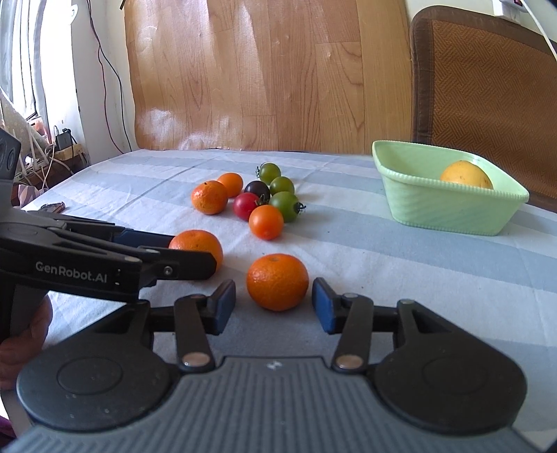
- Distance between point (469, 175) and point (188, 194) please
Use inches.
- 12.7in.
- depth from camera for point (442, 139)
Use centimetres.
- 37.0cm.
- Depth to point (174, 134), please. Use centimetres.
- 63.7cm.
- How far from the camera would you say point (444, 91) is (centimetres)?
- 32.2cm.
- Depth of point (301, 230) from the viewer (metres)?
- 0.234m.
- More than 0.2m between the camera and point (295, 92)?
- Yes.
